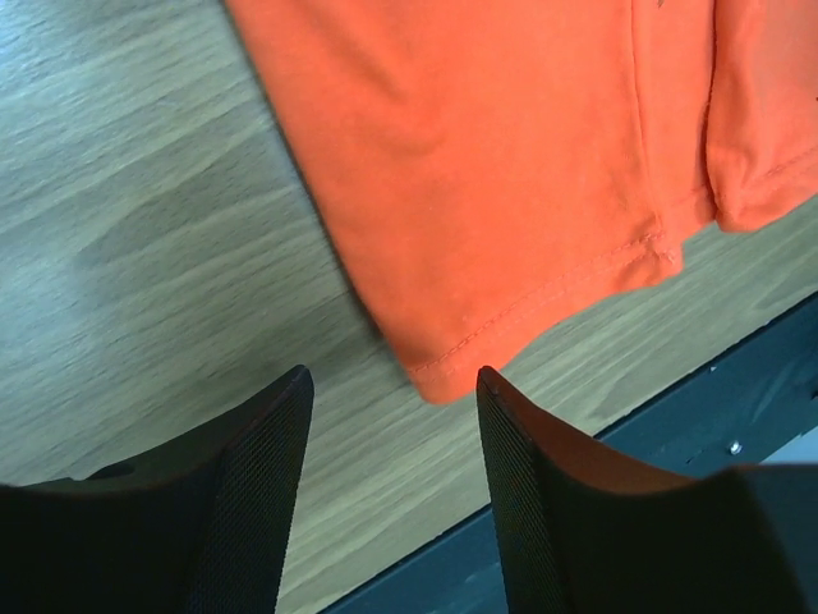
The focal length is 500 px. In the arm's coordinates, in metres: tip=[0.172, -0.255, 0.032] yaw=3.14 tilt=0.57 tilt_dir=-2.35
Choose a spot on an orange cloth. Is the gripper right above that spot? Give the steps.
Orange cloth: pixel (513, 160)
Going straight down, the gripper lands at: (366, 343)
Offset right in the image ≈ 0.048 m
Offset up in the image ≈ 0.056 m
Image right, in the arm's axes = (cos(yaw), sin(yaw)) = (cos(3.14), sin(3.14)) = (-1.000, 0.002)
Image up, in the arm's axes = (-sin(yaw), cos(yaw)) = (-0.002, -1.000)
Move = offset right × image right + offset up × image up = 0.048 × (-1.000, 0.002) + 0.056 × (-0.002, -1.000) = (-0.048, -0.056) m
Goal = tip + move = (0.172, -0.255) + (-0.048, -0.056) = (0.124, -0.311) m
Distance to move = √((-0.048)² + (-0.056)²) = 0.074 m
Lined up (within 0.02 m)? 0.074 ≥ 0.02, so no
